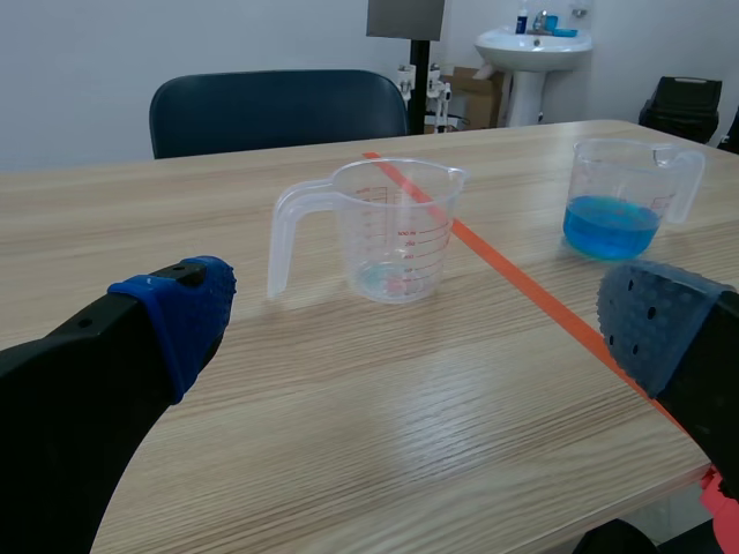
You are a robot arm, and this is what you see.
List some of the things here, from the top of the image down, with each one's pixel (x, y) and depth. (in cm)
- metal faucet: [539, 25], 234.2 cm
- white pedestal sink: [529, 58], 225.8 cm
- cardboard box: [484, 97], 257.1 cm
- black chair: [216, 113], 73.6 cm
- clear plastic measuring cup: [621, 192], 36.8 cm
- clear plastic measuring cup: [395, 216], 28.1 cm
- orange tape strip: [590, 338], 31.0 cm

